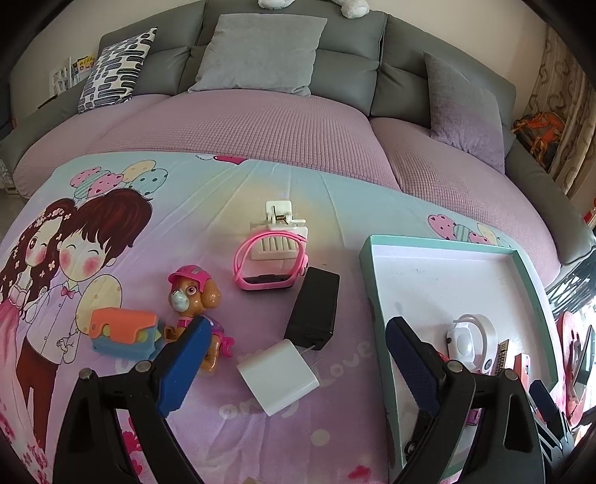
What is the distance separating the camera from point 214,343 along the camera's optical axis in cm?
14.4

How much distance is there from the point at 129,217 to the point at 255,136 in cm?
26.3

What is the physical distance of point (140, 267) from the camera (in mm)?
182

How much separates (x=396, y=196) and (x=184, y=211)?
0.287 meters

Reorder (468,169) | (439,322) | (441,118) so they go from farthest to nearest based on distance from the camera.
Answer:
(441,118)
(468,169)
(439,322)

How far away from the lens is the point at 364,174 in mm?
372

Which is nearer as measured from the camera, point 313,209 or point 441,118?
point 313,209

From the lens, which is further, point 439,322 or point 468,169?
point 468,169

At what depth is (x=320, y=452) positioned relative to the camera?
4.70 inches

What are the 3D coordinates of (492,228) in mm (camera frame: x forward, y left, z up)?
(326, -384, 56)

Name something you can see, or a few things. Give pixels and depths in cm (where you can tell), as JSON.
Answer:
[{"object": "white clip", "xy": [278, 246], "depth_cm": 21.3}, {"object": "grey sofa", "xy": [346, 56]}, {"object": "pink watch", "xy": [266, 261], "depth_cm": 21.2}, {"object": "white charger", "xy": [278, 382], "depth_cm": 13.2}, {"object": "worktop", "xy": [186, 223], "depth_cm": 22.1}, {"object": "orange-and-blue block toy", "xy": [125, 331], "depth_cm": 13.2}]

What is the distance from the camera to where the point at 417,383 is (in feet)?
0.234

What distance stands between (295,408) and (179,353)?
10.7 centimetres

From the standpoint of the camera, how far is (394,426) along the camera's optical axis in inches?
4.56

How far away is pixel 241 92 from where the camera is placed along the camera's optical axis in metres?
0.530

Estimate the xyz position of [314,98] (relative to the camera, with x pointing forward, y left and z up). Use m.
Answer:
(0.600, -0.055, 0.503)

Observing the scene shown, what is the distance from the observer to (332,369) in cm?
16.1

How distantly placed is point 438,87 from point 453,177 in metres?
0.445
